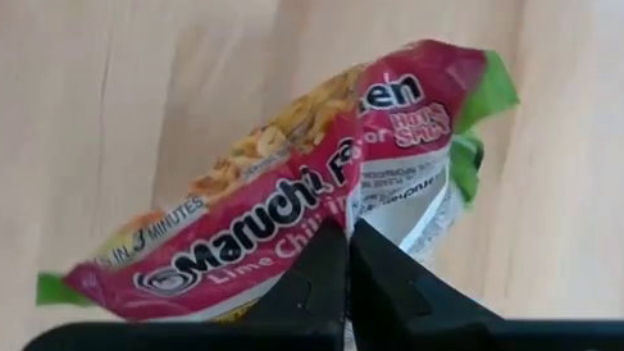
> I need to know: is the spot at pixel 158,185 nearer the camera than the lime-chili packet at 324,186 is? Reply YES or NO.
NO.
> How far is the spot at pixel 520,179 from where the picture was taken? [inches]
9.2
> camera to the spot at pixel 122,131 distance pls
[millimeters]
189
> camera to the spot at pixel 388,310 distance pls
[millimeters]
68
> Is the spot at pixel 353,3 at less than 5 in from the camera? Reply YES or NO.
NO.
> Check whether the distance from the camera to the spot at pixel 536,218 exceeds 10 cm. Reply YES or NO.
YES.
